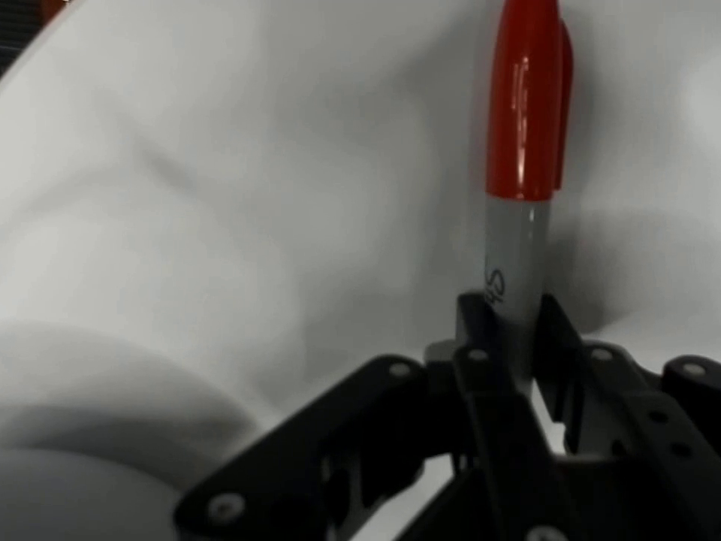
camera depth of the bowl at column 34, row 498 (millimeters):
143
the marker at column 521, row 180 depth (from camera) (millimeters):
138
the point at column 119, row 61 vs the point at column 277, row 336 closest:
point at column 119, row 61
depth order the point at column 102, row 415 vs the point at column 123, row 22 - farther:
point at column 102, row 415
